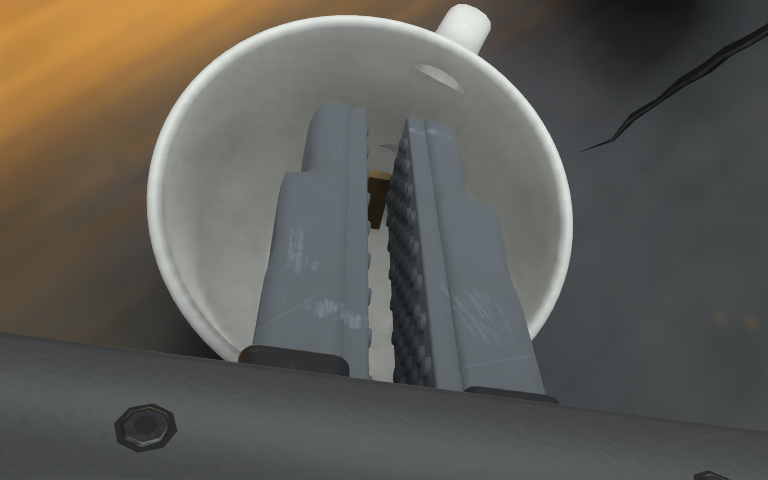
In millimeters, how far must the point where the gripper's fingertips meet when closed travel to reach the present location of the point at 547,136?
39

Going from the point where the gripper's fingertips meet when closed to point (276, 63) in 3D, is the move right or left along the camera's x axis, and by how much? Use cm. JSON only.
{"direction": "left", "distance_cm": 2.3}

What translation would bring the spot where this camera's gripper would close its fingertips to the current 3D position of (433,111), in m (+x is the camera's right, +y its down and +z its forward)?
(0.014, -0.014, 0.031)

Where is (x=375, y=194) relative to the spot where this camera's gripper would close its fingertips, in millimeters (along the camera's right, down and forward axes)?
(0, 8, 4)

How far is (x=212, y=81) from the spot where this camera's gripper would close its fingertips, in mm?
38

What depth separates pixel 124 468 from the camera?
0.055 m

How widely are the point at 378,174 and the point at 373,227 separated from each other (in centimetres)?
1.3

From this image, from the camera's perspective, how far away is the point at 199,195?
171 millimetres

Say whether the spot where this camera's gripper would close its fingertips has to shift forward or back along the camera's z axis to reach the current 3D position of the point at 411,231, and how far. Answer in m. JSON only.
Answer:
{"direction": "back", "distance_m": 0.031}

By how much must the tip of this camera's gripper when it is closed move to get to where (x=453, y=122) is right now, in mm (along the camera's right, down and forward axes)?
(19, -11, 30)

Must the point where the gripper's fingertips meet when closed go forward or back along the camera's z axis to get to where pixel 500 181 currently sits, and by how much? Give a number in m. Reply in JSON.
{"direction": "forward", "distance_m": 0.027}

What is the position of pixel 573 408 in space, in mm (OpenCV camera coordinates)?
(18, 16, 70)

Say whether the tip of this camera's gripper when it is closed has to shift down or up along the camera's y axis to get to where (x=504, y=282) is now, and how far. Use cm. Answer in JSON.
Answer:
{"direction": "down", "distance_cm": 2.4}

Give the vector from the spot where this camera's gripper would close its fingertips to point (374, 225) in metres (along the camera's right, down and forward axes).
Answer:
(-0.001, 0.015, 0.008)

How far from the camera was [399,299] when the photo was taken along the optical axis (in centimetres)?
12.2

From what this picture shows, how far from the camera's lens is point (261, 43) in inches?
6.14

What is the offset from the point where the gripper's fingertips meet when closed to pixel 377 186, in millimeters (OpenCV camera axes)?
(0, 7, 2)

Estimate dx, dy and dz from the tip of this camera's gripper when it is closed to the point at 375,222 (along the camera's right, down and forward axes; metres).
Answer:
(0.000, 0.014, 0.008)
